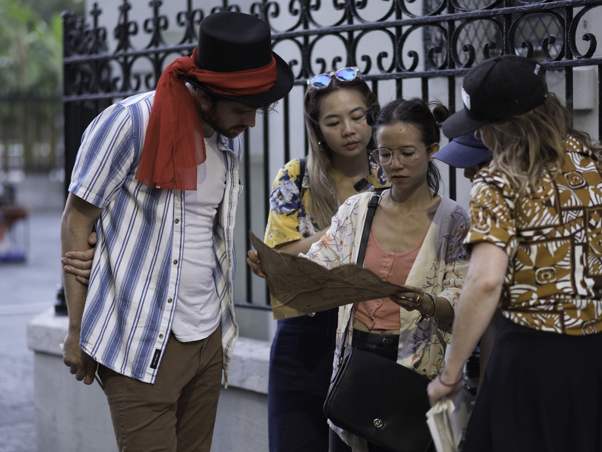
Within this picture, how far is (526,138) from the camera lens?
6.60ft

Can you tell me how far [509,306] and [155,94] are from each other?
148cm

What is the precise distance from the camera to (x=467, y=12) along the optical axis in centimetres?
314

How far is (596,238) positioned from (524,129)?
376 mm

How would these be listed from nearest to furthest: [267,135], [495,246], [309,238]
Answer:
1. [495,246]
2. [309,238]
3. [267,135]

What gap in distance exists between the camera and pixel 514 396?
204cm

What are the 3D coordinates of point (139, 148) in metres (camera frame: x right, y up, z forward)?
(-0.59, 0.29, 2.59)

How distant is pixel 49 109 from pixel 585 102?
31.4 m

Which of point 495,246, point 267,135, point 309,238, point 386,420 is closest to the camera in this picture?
point 495,246

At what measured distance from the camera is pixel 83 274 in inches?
104

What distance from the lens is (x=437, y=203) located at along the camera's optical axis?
8.79 ft

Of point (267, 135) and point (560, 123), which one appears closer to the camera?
point (560, 123)

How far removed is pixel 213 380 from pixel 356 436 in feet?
2.21

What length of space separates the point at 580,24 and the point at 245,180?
2.27 m

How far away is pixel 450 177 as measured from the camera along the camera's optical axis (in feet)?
11.2

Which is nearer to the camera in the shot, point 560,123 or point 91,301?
point 560,123

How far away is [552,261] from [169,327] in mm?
1418

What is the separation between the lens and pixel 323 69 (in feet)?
11.6

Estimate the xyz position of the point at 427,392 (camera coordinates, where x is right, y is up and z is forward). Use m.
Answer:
(0.40, -0.52, 2.18)

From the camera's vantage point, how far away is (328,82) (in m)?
3.04

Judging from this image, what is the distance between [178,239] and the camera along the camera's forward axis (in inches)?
106

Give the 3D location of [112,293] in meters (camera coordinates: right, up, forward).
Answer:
(-0.71, -0.26, 2.68)

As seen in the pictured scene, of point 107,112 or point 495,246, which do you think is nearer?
point 495,246
